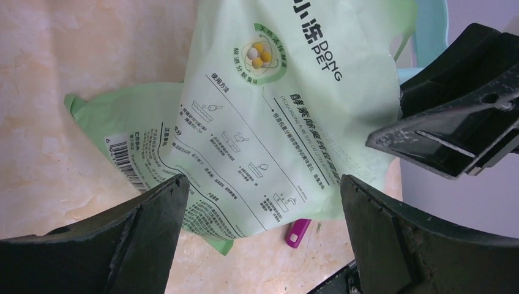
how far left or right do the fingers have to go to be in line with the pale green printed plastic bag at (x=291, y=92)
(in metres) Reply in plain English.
For the fingers to line up with the pale green printed plastic bag at (x=291, y=92), the hand should shift 0.022 metres to the right.
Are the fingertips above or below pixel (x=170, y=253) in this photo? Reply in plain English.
In the photo, the fingertips are above pixel (x=170, y=253).
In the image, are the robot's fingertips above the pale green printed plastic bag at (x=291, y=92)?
No.
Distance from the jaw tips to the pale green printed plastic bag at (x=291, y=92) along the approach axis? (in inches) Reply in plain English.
Along the tool axis, the pale green printed plastic bag at (x=291, y=92) sits beyond the tool tip by 3.8 inches.
